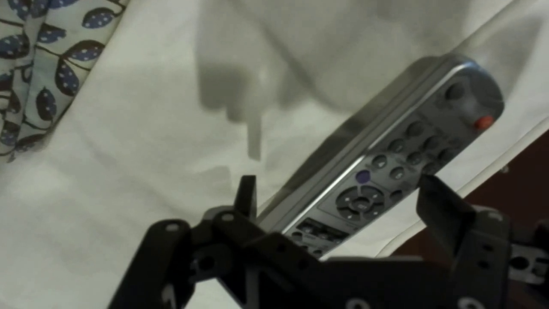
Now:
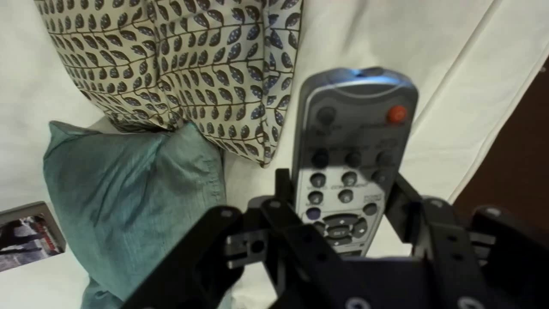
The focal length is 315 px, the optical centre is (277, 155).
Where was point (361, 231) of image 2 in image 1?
moved
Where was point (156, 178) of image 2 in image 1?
out of view
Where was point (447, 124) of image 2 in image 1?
hidden
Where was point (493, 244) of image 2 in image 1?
on the gripper
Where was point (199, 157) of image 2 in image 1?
out of view
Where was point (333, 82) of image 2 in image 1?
moved
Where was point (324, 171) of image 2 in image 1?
moved
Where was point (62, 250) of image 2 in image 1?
out of view
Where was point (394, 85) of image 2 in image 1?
moved
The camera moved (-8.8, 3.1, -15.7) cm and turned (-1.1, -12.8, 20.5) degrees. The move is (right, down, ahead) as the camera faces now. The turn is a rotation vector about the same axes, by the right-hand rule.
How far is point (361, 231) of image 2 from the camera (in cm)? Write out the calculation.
In image 1: it moved, so can't triangulate
Estimated depth ≈ 15.9 cm
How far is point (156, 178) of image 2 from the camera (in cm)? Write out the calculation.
In image 1: out of view, so can't triangulate
Estimated depth ≈ 46.6 cm
